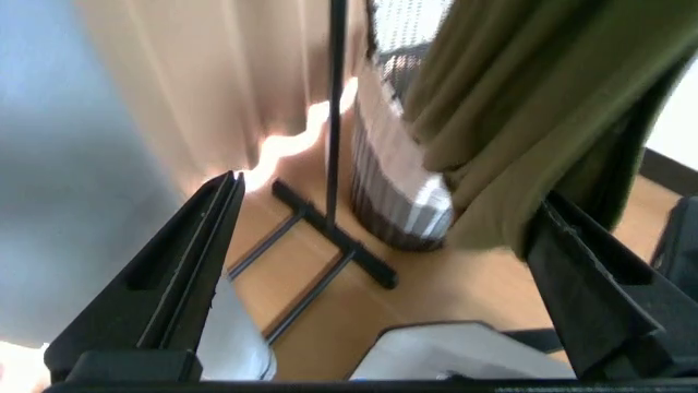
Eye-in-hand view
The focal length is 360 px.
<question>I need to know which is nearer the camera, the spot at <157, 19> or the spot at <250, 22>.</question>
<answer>spot at <157, 19></answer>
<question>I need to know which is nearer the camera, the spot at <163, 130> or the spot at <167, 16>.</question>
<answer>spot at <167, 16></answer>
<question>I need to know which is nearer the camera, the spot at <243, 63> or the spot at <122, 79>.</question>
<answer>spot at <122, 79></answer>
